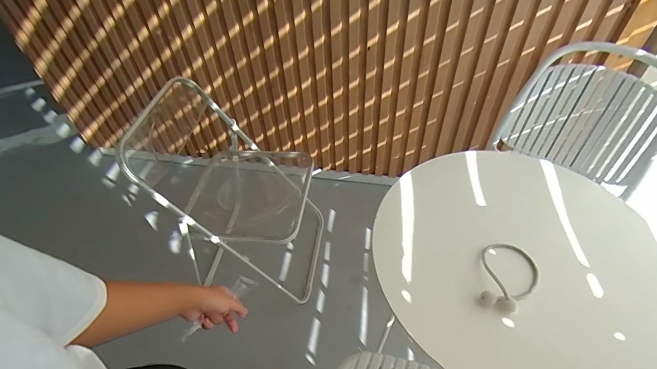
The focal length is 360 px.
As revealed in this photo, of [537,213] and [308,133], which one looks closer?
[537,213]

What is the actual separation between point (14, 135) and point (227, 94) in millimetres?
1034

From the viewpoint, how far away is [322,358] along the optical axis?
3.900ft

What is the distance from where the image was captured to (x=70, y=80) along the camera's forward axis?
1327 mm

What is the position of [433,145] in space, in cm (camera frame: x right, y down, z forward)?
(43.5, -16.3, 147.1)

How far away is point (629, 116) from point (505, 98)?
355 millimetres

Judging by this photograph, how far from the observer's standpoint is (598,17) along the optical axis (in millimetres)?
1030

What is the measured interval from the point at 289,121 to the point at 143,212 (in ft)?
2.43

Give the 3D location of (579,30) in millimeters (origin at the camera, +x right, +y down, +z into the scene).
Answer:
(749, -461, 1064)

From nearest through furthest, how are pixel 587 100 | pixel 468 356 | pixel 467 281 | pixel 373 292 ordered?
pixel 468 356
pixel 467 281
pixel 587 100
pixel 373 292

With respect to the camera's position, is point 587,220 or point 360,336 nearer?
point 587,220

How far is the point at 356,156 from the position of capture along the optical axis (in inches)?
62.74

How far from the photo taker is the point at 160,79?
4.528ft

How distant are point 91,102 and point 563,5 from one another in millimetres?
1689

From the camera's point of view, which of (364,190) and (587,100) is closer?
(587,100)

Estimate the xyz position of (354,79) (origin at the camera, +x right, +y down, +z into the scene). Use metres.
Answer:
(0.100, -0.394, 1.341)

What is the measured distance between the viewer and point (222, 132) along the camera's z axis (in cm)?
156.8

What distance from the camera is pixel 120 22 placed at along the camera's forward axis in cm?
118.1

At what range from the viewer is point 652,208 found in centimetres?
102.3

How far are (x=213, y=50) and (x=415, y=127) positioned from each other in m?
0.81

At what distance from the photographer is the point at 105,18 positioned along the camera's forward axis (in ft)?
3.83

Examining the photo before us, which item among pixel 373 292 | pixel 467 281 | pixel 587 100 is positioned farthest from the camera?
pixel 373 292

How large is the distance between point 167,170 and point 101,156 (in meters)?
0.29
